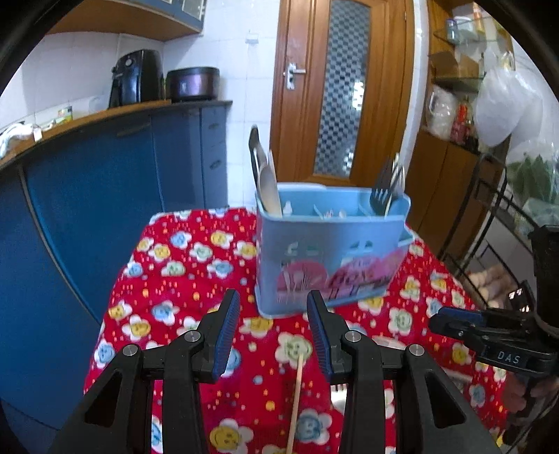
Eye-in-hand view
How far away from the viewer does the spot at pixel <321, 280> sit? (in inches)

Roughly 8.6 inches from the viewpoint.

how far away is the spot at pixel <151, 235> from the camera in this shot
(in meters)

The camera is 0.365 meters from the spot at pixel <151, 235>.

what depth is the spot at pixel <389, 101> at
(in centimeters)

The camera is 101.2 centimeters from the spot at pixel <389, 101>.

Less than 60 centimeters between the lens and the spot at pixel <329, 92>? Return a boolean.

false

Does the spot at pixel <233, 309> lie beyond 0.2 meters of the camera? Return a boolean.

false

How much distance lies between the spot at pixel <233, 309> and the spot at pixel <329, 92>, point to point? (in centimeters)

Around 136.6 centimeters, point to point.

